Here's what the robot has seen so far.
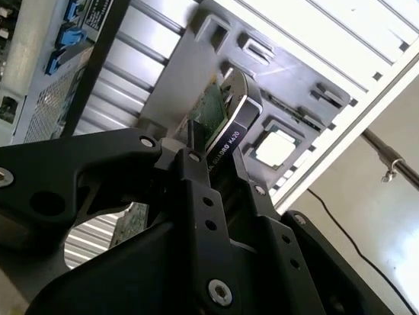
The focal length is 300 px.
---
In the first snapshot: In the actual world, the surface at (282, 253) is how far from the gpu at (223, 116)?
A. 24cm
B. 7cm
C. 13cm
B. 7cm
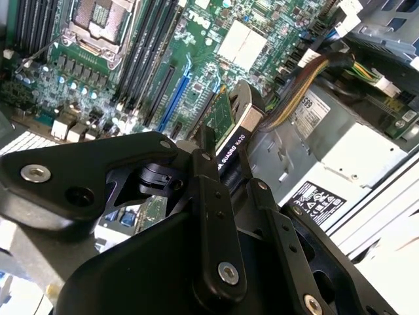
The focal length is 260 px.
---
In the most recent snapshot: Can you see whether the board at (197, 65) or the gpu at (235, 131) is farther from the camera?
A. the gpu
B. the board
B. the board
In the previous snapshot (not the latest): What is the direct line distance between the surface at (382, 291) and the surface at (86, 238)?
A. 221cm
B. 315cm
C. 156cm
A. 221cm
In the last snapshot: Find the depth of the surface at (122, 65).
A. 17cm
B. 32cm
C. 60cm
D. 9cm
B. 32cm
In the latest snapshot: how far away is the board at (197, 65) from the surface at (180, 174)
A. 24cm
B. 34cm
A. 24cm
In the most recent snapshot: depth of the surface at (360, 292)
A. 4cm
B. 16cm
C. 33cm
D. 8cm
D. 8cm
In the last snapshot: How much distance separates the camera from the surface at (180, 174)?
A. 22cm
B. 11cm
B. 11cm
